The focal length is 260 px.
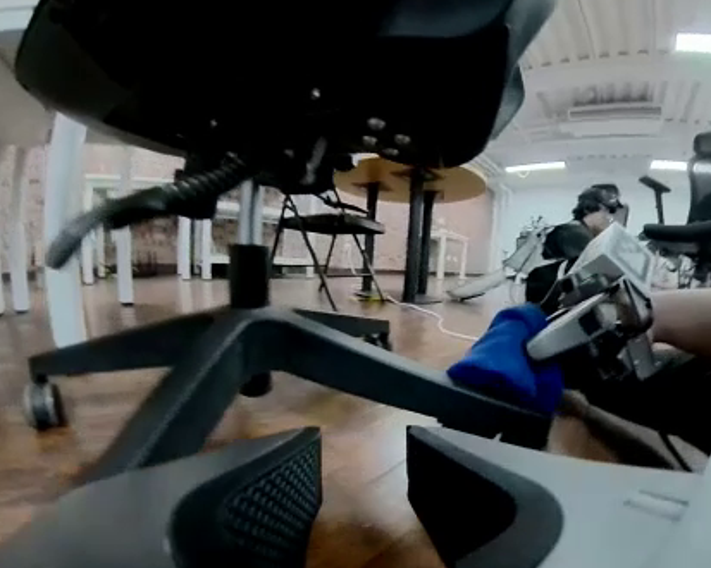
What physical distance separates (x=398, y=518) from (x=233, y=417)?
0.26 metres

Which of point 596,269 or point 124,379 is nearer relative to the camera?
point 596,269

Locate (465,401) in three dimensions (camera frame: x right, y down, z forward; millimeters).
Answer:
(96, 102, 202)

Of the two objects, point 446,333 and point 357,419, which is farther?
point 446,333

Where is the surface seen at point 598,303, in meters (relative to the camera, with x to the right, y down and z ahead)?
(0.230, 0.016, 0.190)

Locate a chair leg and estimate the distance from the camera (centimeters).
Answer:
(329,360), 24.2 centimeters

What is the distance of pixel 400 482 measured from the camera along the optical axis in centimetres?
23.1

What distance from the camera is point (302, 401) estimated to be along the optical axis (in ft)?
1.26

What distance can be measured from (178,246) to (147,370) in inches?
86.09

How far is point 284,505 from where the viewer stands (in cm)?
6.4

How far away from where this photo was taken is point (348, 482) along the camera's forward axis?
23.0 cm

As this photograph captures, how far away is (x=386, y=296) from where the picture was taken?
1432mm

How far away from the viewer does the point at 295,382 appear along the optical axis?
446 mm

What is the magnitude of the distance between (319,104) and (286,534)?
27.5 centimetres

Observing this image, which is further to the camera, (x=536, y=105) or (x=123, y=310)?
(x=536, y=105)

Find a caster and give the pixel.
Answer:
(43,405)

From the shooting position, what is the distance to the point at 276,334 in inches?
10.08

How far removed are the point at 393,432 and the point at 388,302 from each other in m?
1.06

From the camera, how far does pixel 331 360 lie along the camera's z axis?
0.24 metres
